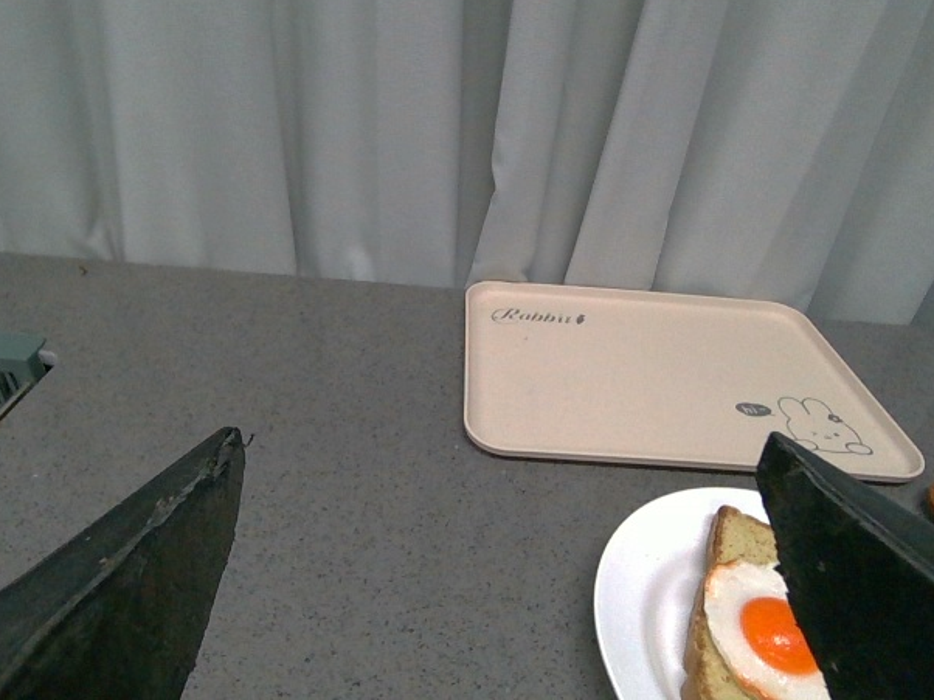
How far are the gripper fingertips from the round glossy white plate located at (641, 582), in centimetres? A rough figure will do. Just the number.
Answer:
33
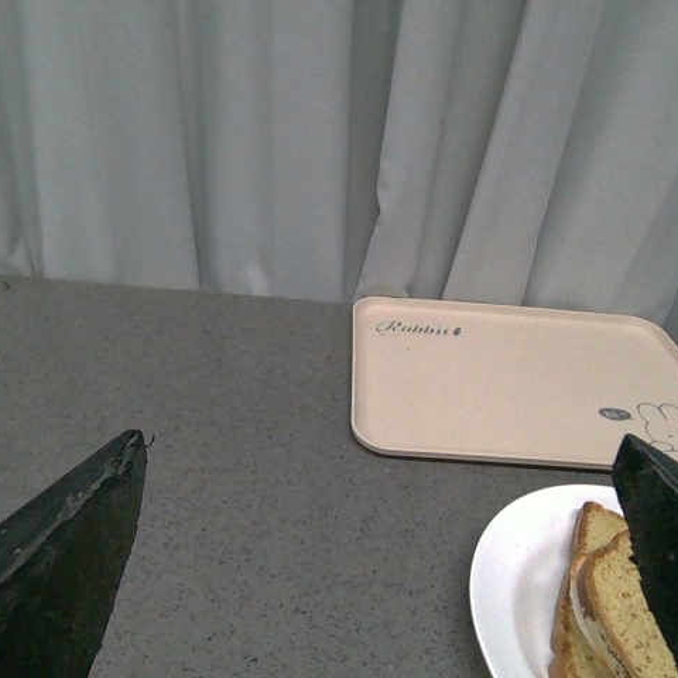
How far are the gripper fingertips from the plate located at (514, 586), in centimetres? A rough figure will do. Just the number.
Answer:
33
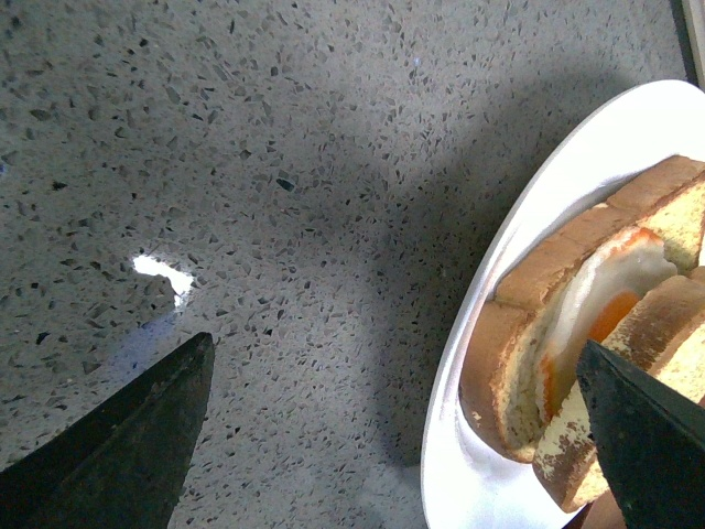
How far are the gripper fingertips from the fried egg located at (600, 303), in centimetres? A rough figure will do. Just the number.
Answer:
12
